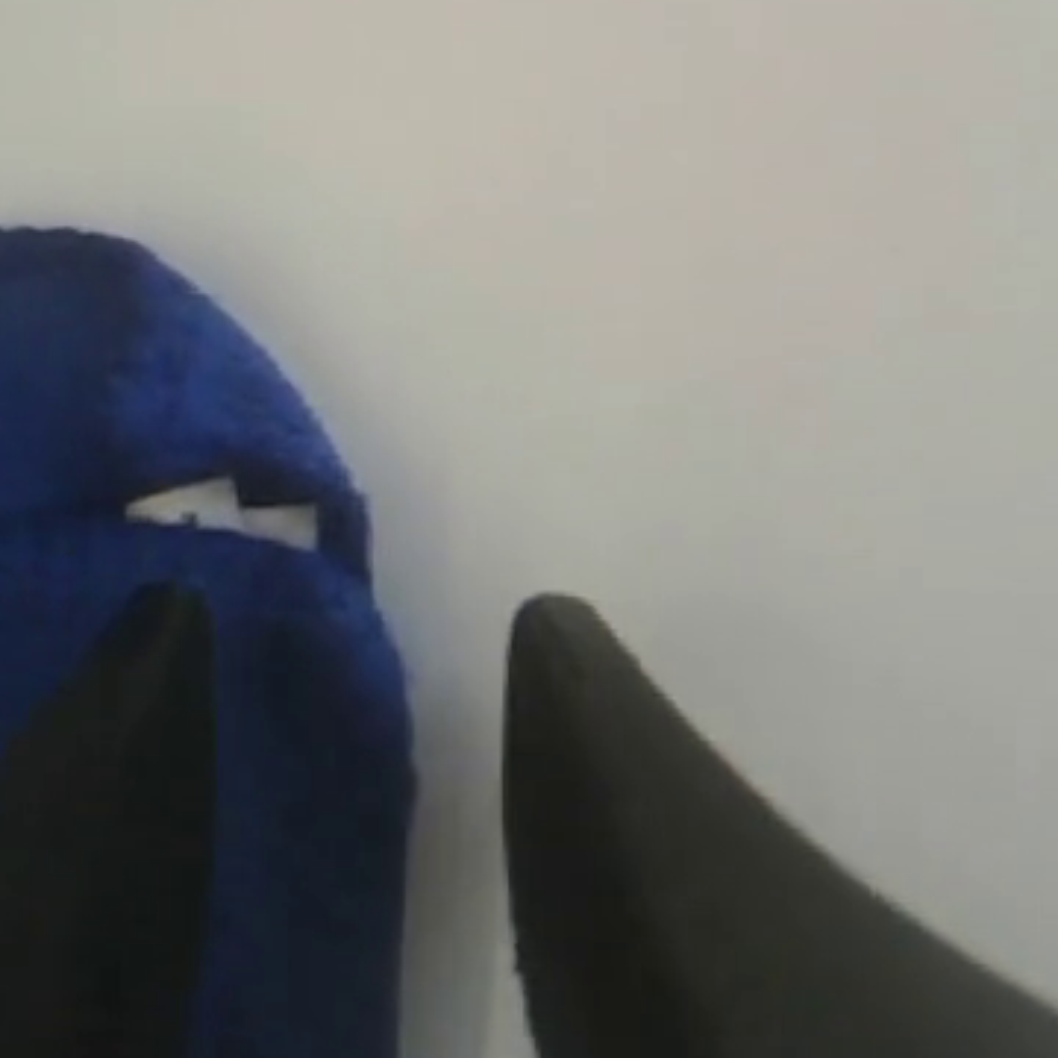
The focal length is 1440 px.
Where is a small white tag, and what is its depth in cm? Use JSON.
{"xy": [227, 515], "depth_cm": 13.7}
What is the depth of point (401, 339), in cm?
14.7
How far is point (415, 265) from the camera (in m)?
0.147
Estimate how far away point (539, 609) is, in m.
0.110
